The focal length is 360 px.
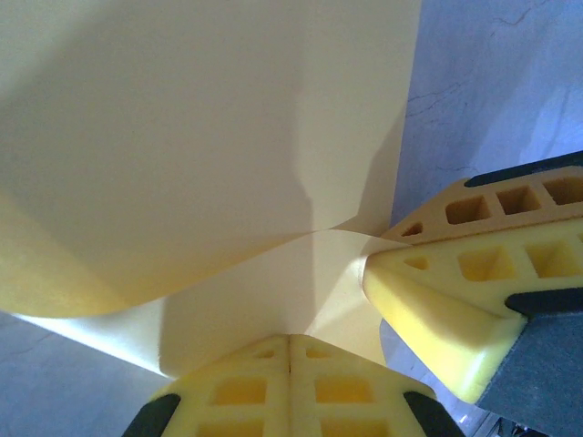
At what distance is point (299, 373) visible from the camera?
70 millimetres

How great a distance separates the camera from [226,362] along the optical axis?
0.075m

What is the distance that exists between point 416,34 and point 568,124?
164 mm

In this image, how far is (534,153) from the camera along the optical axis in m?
0.179

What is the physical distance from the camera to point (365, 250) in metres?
0.100

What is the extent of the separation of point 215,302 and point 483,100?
0.119 meters

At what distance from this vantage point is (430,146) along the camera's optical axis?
0.376 feet

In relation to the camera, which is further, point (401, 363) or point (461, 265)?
point (401, 363)

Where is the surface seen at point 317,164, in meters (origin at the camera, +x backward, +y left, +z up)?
(-0.085, -0.007, 0.013)

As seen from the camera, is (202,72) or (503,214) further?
(503,214)

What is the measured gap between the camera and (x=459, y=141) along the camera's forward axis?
0.126 meters

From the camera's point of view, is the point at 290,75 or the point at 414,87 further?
the point at 414,87

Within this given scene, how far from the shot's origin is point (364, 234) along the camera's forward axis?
0.104m

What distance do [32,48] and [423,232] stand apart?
0.089m

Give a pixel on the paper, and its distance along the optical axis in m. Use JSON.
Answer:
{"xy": [228, 137], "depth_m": 0.068}

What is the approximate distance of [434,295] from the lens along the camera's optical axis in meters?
0.080

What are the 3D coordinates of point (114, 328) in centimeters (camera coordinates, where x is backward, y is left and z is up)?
(-6.4, 3.1, -1.9)
